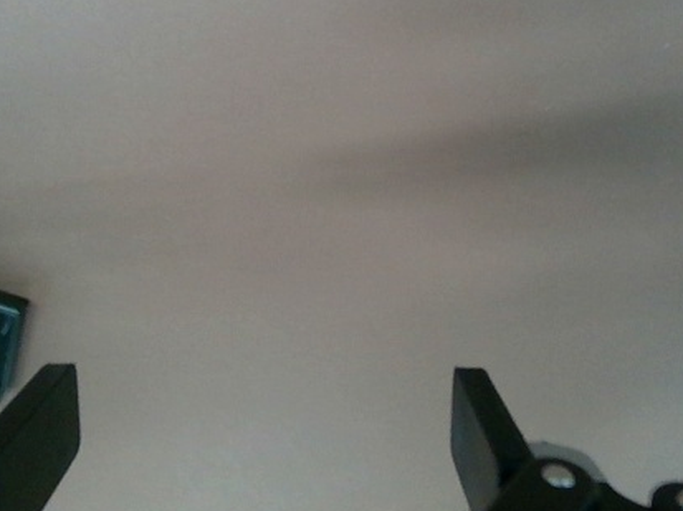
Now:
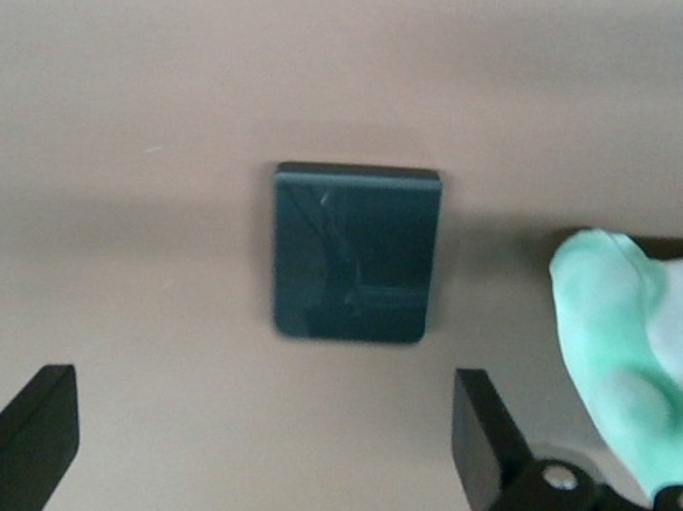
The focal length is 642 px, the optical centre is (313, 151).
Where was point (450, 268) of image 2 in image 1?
out of view
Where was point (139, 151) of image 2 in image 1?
[650, 45]
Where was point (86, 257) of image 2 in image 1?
[596, 148]
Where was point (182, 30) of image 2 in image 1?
out of view
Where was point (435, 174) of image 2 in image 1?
out of view
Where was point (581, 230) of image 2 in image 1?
out of view
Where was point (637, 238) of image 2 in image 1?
out of view
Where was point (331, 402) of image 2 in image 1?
out of view
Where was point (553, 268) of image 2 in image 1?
out of view
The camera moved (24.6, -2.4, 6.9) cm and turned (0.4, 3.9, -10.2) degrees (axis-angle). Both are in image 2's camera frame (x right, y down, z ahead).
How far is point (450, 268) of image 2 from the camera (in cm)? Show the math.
In image 1: out of view, so can't triangulate
Depth ≈ 30.4 cm
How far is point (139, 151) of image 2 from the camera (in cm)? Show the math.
In image 1: (650, 45)
Lens distortion: small
Corrected for the turn = (650, 45) rotated by (-0.4, -3.9, 10.2) degrees = (608, 108)
Shift in x = 608 - 139 = 469 px
Pixels from centre = 608 - 313 = 295 px
Depth = (focal length × move right - pixels from centre × move ahead) / shift = (642 × 24.6 - 295 × 6.9) / 469 = (15793.2 - 2035.5) / 469 = 13757.7 / 469 = 29.3 cm
